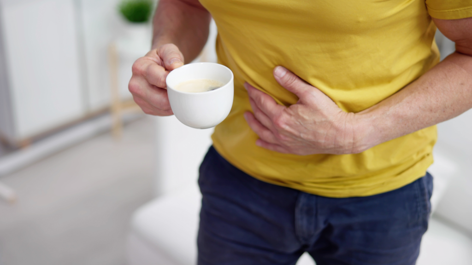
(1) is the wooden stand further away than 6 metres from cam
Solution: Nope.
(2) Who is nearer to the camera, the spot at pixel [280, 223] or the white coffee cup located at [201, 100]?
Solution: The white coffee cup located at [201, 100].
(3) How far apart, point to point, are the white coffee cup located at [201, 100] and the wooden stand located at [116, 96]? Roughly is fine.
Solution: 1.9 metres.
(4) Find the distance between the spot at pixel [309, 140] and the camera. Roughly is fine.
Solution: 0.9 metres.
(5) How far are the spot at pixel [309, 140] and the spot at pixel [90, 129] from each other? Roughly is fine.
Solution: 1.9 metres.
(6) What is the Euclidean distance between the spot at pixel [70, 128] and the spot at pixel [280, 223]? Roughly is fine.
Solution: 1.9 metres.
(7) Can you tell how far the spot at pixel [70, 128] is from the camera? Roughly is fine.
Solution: 2.6 metres.
